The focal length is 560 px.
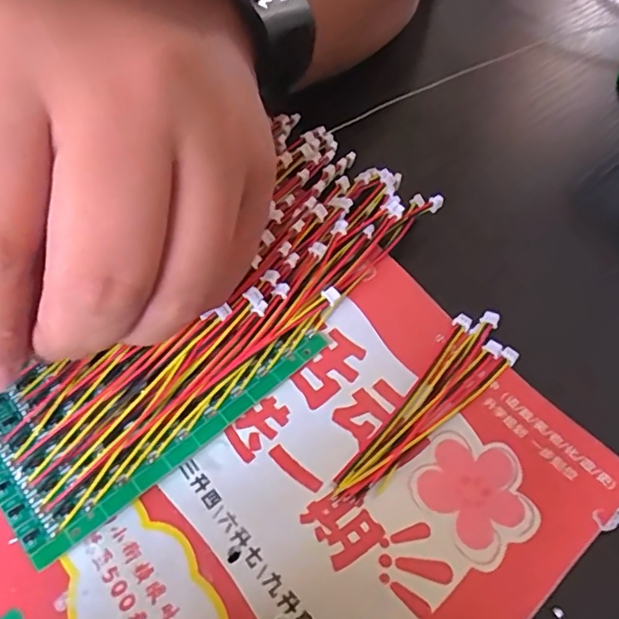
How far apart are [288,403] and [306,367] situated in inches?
0.52

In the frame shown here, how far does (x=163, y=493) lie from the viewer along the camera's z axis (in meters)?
0.158

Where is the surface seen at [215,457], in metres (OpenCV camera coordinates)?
(-0.028, 0.043, 0.164)

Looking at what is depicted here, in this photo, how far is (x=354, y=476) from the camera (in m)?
0.156

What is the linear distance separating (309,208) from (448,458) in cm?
9.3

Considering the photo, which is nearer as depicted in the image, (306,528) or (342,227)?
(306,528)

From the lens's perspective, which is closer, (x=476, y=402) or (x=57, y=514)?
(x=57, y=514)

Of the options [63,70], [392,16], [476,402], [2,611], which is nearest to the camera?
[63,70]

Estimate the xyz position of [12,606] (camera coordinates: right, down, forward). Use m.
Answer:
(-0.075, 0.075, 0.142)

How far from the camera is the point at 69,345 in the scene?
0.135m

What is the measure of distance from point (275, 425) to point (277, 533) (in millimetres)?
32

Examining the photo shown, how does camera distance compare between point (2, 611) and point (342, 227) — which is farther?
point (342, 227)

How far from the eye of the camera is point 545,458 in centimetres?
16.3

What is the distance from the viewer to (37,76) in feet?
0.369

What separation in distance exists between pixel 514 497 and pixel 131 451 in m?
0.108

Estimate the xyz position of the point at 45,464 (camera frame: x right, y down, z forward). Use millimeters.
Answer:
(-74, 43, 157)

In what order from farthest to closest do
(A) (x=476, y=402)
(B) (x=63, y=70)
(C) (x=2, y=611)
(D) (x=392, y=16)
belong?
(D) (x=392, y=16)
(A) (x=476, y=402)
(C) (x=2, y=611)
(B) (x=63, y=70)

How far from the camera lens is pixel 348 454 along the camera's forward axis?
6.38 inches

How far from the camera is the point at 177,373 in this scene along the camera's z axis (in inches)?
6.55

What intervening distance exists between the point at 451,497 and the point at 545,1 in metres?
0.330

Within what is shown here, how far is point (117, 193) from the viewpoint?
0.389ft

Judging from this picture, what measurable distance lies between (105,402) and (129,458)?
19mm

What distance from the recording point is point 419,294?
0.194 metres
